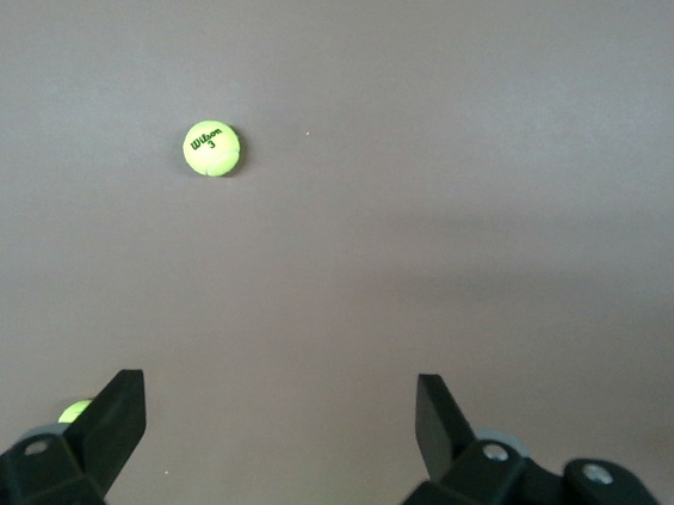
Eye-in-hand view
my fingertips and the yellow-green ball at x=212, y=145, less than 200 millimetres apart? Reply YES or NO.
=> NO
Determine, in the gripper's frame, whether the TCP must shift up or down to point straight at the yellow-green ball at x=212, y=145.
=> up
